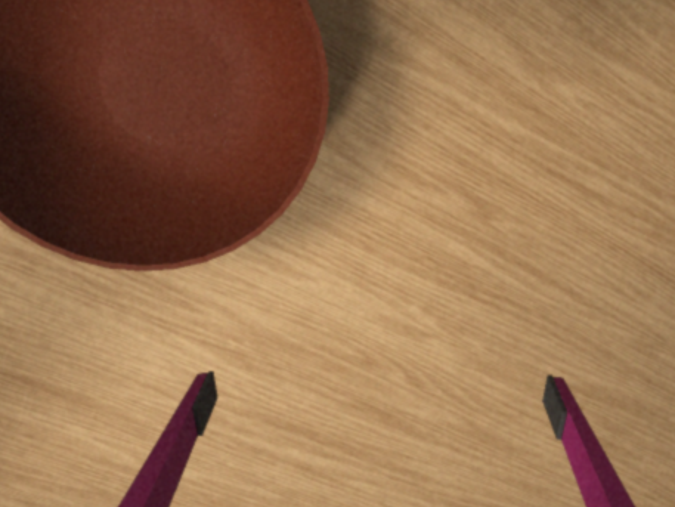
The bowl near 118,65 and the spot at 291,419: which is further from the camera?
The spot at 291,419

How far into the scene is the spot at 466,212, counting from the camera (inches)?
Around 12.3 inches

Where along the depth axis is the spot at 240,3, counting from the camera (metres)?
Around 0.252 metres

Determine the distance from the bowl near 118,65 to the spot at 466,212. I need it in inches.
Around 8.4 inches

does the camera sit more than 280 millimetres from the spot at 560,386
No

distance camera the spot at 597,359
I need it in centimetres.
Around 35.4 centimetres

